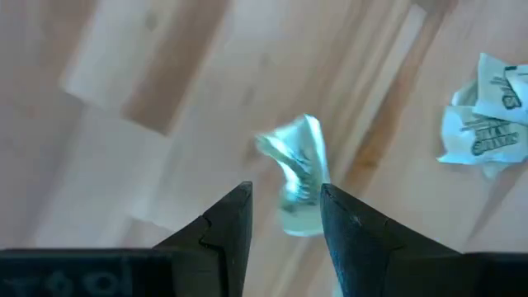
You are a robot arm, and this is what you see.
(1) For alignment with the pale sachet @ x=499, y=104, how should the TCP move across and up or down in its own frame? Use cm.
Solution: 12.5 centimetres right; 2.9 centimetres up
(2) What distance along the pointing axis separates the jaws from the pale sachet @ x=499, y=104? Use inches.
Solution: About 2.2 inches
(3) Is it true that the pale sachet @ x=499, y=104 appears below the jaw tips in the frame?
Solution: No
